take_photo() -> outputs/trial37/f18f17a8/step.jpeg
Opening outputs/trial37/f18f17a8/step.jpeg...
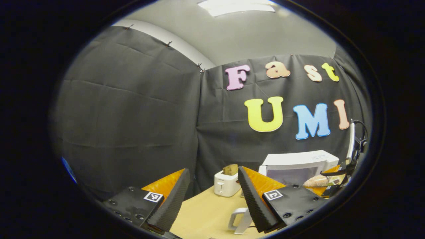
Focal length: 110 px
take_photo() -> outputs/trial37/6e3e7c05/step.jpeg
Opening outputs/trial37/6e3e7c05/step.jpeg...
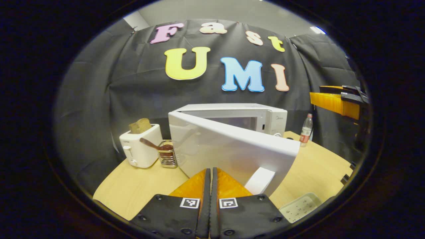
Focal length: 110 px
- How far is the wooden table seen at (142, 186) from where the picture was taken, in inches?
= 10.3
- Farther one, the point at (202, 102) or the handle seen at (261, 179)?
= point at (202, 102)
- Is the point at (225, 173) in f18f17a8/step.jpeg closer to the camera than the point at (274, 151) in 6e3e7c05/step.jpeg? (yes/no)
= no
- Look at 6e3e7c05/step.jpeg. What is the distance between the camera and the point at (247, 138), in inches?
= 4.9
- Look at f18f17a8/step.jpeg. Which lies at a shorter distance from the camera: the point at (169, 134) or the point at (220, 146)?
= point at (169, 134)
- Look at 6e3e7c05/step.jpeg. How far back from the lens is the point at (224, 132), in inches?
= 5.9
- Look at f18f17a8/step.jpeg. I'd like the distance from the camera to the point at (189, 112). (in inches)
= 40.8
